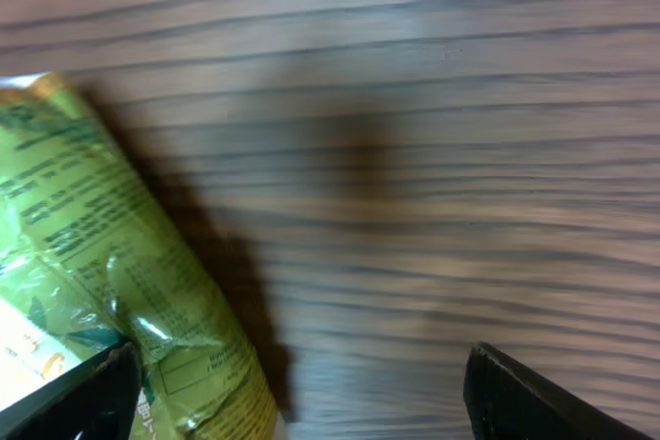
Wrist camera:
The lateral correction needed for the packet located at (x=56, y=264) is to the left.
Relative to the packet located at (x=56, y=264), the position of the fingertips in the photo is lower.
